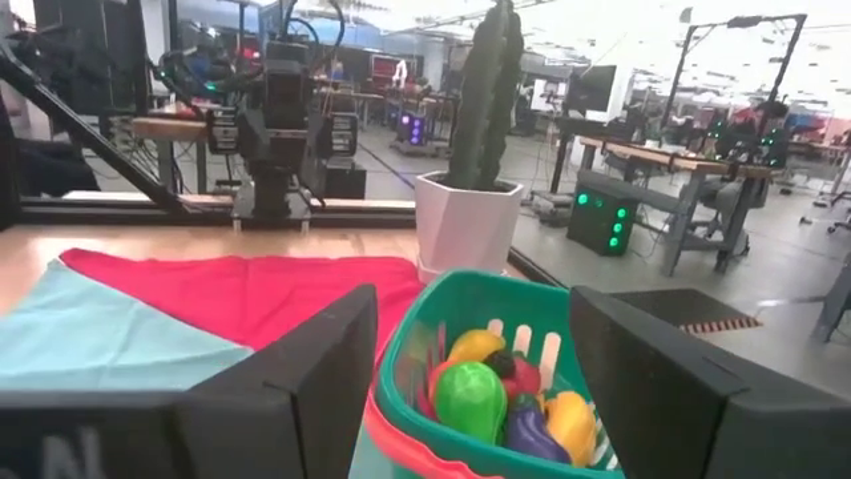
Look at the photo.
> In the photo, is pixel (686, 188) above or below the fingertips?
In the photo, pixel (686, 188) is above the fingertips.
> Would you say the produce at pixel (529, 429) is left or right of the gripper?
Right, no doubt.
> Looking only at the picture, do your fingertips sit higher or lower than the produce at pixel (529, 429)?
In the picture, the fingertips appear higher than the produce at pixel (529, 429).
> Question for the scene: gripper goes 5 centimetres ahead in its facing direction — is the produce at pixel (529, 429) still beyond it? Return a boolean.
true
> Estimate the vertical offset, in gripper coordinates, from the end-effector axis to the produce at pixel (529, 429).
The gripper should go 15.8 centimetres down.
